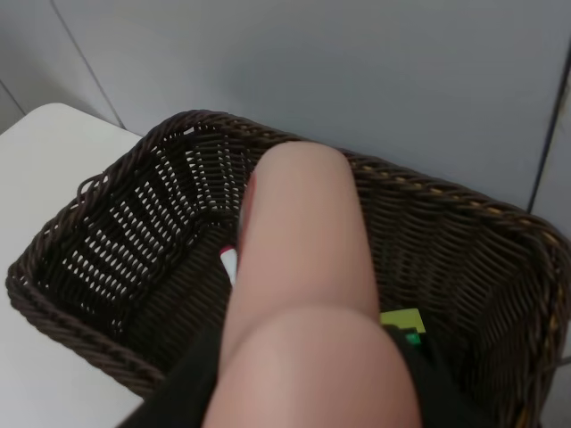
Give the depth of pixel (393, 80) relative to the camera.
12.1 inches
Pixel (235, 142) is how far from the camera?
15.5 inches
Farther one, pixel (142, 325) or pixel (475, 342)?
pixel (142, 325)
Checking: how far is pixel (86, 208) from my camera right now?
14.2 inches
